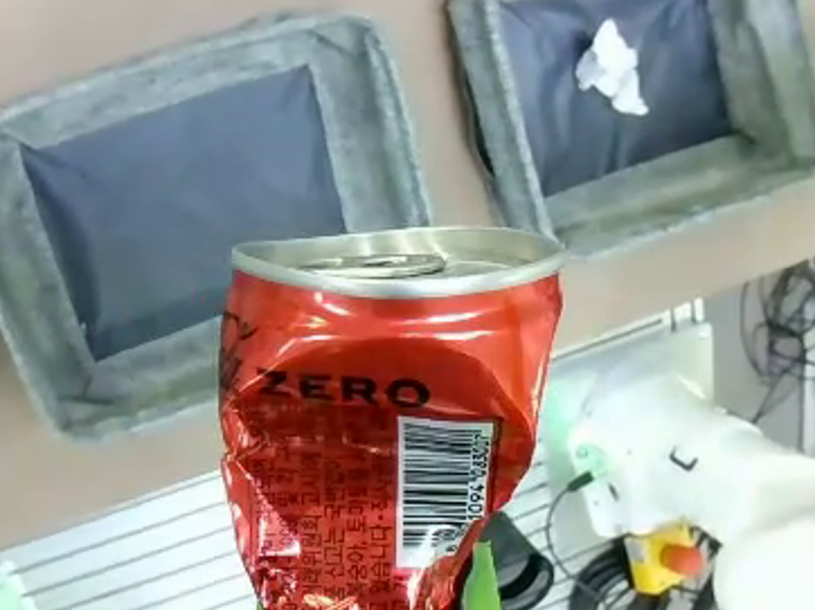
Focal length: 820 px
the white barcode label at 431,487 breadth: 1.3 centimetres
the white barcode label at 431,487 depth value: 11.4 centimetres
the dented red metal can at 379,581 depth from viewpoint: 11.7 centimetres
